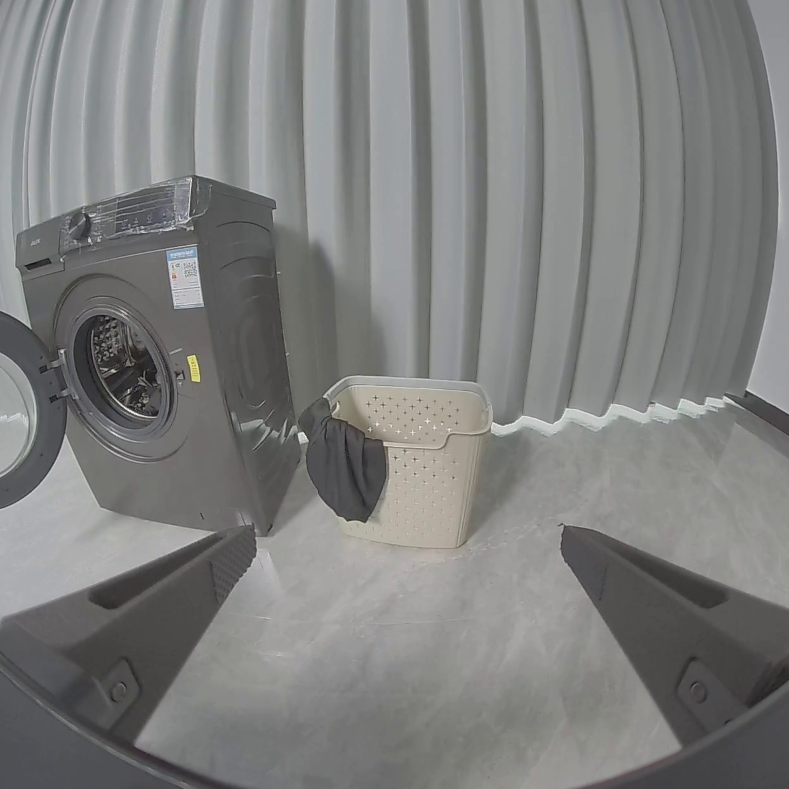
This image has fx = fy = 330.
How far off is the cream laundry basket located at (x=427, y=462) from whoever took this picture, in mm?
666 millimetres
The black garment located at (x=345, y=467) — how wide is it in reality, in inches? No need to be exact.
8 inches
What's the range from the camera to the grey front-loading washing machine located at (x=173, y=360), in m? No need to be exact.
0.59 metres
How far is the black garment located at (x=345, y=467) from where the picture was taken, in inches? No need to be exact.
25 inches
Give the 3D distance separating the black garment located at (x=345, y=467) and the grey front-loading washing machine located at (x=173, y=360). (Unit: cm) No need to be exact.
42 centimetres
